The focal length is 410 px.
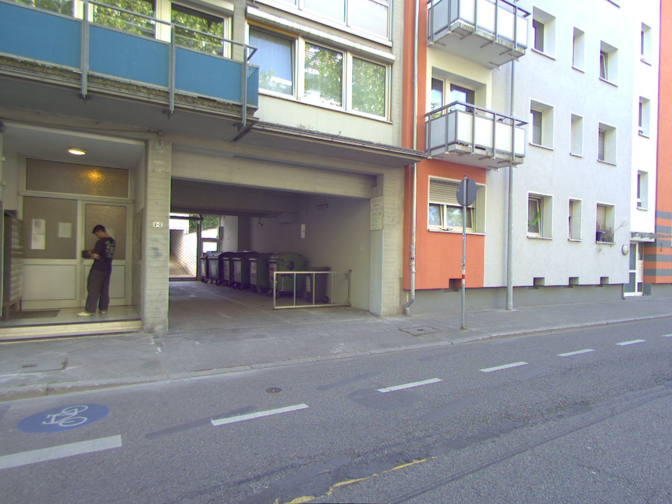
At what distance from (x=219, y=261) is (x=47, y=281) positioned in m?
9.38

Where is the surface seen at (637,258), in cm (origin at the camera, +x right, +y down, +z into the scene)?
(1243, 25, 1703)

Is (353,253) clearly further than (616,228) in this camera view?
No

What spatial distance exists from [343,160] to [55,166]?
6.18m

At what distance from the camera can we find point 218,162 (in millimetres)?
8638

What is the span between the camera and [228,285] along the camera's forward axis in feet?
54.0

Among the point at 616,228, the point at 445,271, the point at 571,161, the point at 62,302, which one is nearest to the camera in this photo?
the point at 62,302

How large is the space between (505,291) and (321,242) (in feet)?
18.4

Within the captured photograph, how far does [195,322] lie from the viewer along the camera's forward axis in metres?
8.14

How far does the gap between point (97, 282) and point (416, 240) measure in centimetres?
711

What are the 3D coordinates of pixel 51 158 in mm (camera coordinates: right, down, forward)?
(-6002, -1903, 8752)

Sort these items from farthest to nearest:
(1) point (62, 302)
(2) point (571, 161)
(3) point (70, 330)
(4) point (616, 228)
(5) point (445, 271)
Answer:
(4) point (616, 228) > (2) point (571, 161) > (5) point (445, 271) > (1) point (62, 302) > (3) point (70, 330)

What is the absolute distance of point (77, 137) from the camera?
7477 mm

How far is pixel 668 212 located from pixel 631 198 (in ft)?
12.4

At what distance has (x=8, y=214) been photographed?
7095mm

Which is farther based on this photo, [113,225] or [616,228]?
[616,228]

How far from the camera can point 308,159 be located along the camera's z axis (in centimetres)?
911

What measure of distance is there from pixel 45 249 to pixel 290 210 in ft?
25.5

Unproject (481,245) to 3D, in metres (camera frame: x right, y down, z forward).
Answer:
(4.08, -0.17, 11.62)

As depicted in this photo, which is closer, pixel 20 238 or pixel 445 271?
pixel 20 238

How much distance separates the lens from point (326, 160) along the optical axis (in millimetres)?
9302

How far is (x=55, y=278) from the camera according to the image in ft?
28.9

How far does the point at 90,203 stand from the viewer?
916cm
